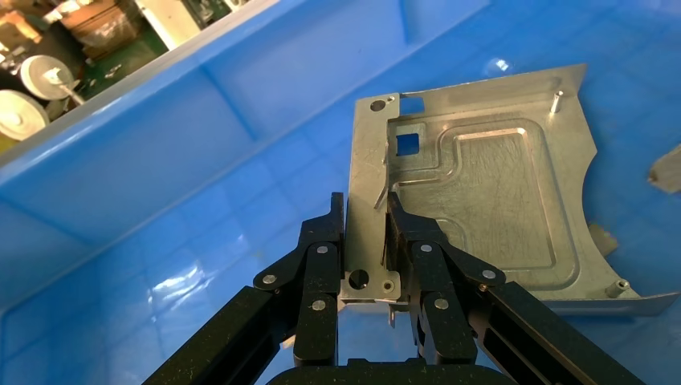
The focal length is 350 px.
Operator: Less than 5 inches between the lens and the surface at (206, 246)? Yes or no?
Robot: No.
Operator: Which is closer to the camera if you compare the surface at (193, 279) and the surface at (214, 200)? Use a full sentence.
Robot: Between the surface at (193, 279) and the surface at (214, 200), the lens is nearest to the surface at (193, 279).
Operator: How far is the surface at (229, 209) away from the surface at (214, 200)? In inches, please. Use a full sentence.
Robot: A straight line from the surface at (229, 209) to the surface at (214, 200) would be 0.8 inches long.
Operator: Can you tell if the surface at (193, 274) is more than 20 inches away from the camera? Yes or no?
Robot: No.
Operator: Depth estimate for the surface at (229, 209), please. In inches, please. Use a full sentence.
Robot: The picture puts the surface at (229, 209) at a depth of 10.6 inches.
